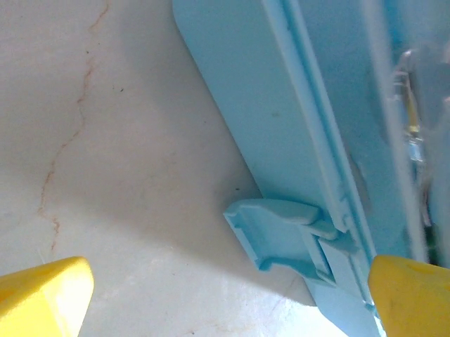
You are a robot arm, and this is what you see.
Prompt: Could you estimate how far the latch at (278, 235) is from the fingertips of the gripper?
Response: 2.2 inches.

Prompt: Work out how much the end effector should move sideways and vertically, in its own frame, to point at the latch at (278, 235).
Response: Right by 1.0 inches / down by 0.8 inches.

